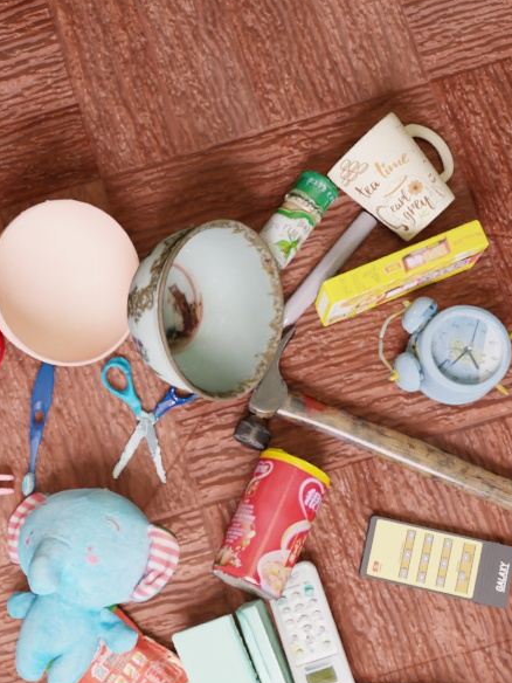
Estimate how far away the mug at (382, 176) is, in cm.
100.9
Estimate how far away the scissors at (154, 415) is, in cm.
100.9
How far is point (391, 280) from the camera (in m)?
0.972
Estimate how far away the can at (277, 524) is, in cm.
95.6
